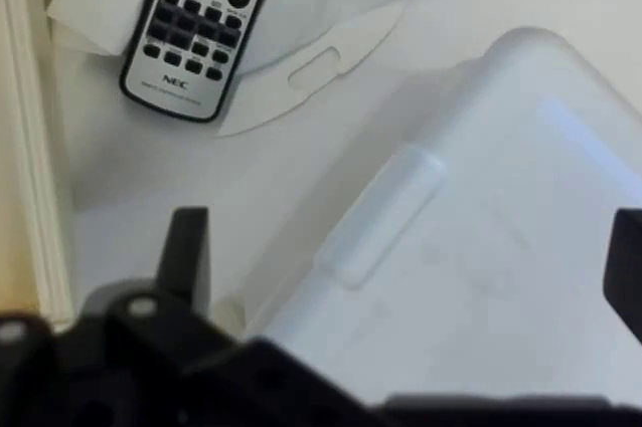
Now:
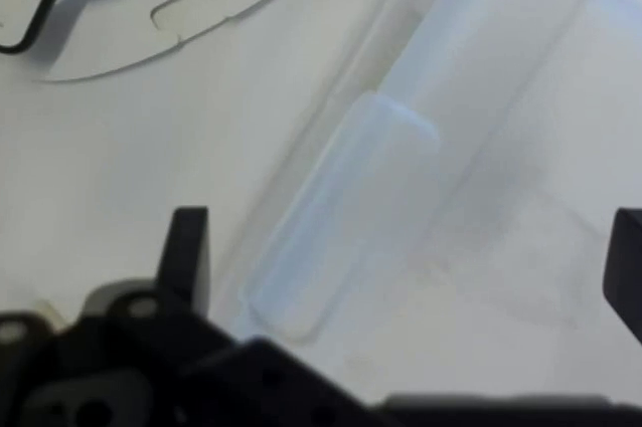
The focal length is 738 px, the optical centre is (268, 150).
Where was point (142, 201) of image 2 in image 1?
[288, 213]
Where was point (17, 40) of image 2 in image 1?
[211, 113]
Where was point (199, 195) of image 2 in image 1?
[327, 202]
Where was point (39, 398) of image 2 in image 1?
on the gripper
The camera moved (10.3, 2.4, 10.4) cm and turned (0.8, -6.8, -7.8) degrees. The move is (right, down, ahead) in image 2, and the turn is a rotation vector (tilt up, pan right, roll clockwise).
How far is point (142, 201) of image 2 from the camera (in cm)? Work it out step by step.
Match in image 1: (288, 213)
Lens distortion: small
Without the rotation = (288, 213) rotated by (-0.8, 6.8, 7.8) degrees = (367, 232)
Disparity in x = 367 − 142 = 225 px
Pixels from centre = 367 − 268 = 99 px
Depth = (focal length × move right − pixels from centre × move ahead) / disparity = (738 × 10.3 − 99 × 10.4) / 225 = (7601.4 − 1029.6) / 225 = 6571.8 / 225 = 29.2 cm
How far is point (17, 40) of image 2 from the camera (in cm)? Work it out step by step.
Match in image 1: (211, 113)
Lens distortion: small
Without the rotation = (211, 113) rotated by (-0.8, 6.8, 7.8) degrees = (303, 122)
Disparity in x = 303 − 17 = 286 px
Pixels from centre = 303 − 268 = 35 px
Depth = (focal length × move right − pixels from centre × move ahead) / disparity = (738 × 10.3 − 35 × 10.4) / 286 = (7601.4 − 364) / 286 = 7237.4 / 286 = 25.3 cm
